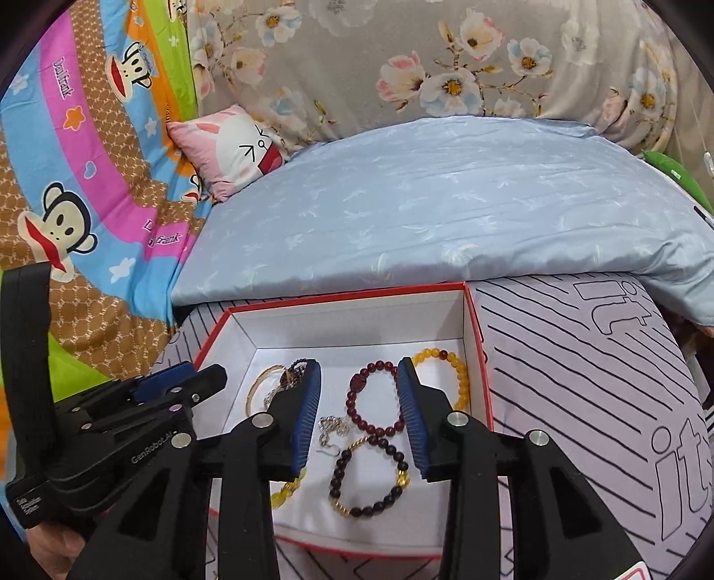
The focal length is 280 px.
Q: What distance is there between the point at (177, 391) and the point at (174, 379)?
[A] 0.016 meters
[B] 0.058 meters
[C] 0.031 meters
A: B
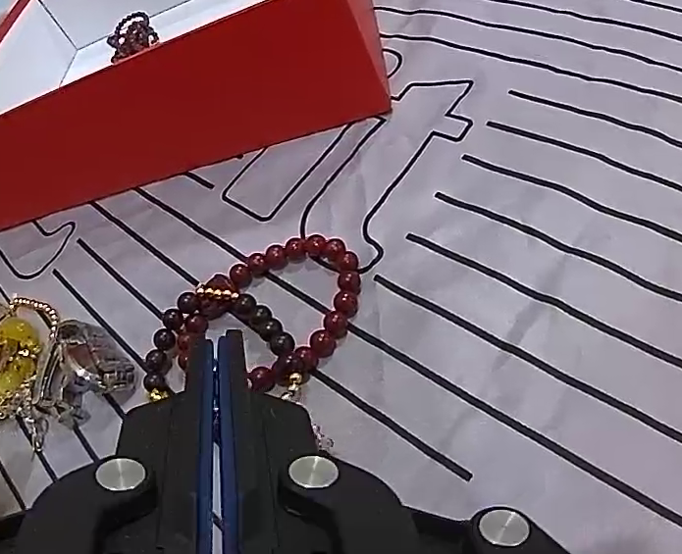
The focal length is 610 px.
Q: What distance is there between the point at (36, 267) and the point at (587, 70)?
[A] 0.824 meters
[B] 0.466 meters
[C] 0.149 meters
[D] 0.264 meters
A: D
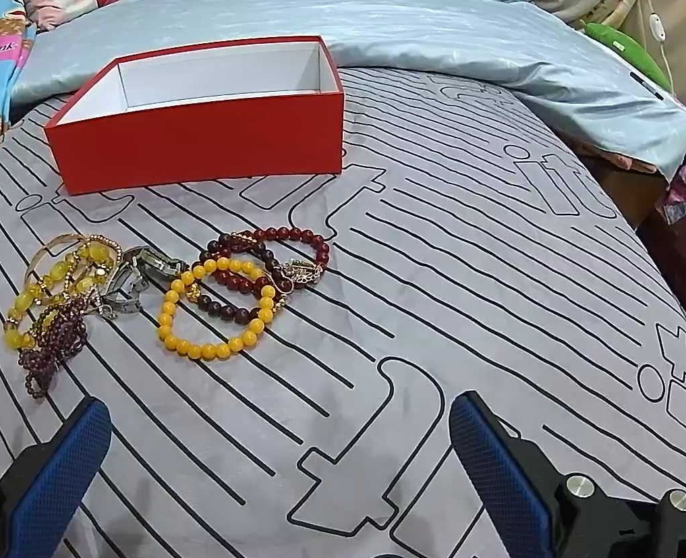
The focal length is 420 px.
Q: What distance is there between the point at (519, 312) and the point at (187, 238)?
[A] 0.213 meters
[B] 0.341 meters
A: A
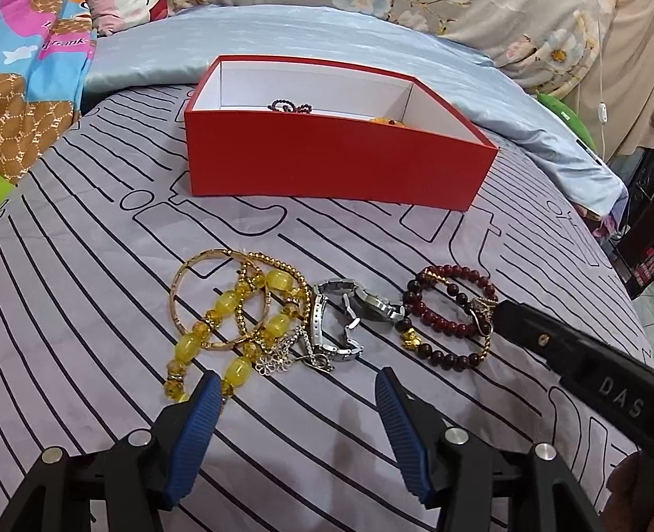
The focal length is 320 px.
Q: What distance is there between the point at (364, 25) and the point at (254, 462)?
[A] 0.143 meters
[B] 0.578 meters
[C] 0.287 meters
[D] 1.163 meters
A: D
